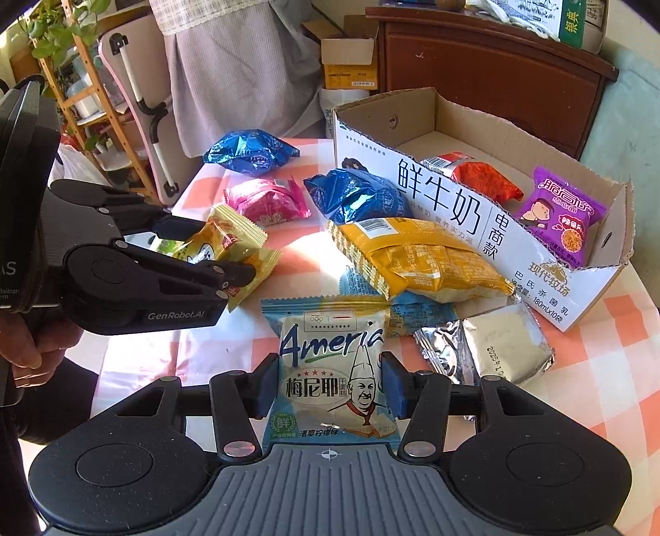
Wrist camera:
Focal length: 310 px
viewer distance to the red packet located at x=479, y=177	0.25 metres
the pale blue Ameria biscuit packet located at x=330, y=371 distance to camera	0.13 metres
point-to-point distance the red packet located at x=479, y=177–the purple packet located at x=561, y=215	0.09 metres
